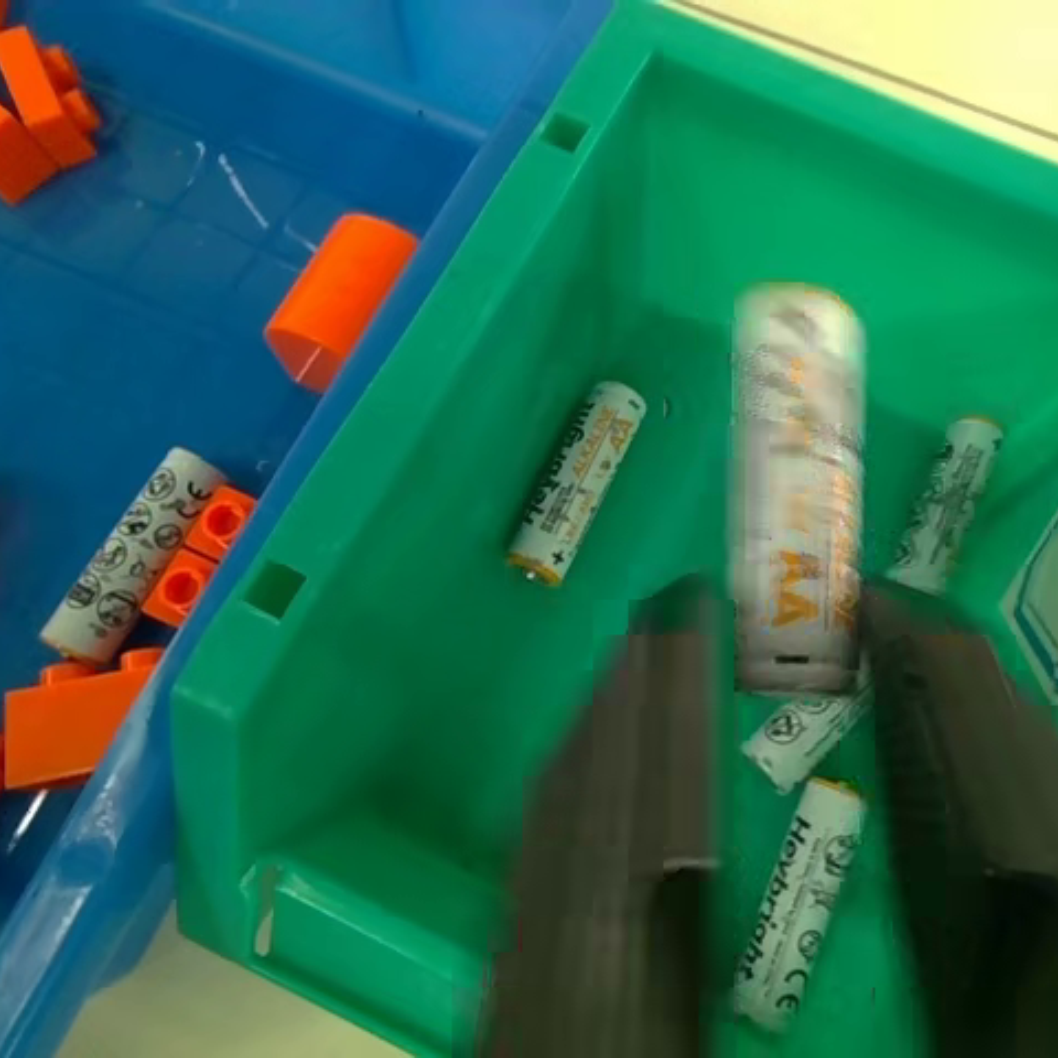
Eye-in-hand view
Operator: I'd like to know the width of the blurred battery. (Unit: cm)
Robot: 1.6 centimetres
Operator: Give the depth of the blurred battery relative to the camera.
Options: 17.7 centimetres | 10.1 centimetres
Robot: 10.1 centimetres
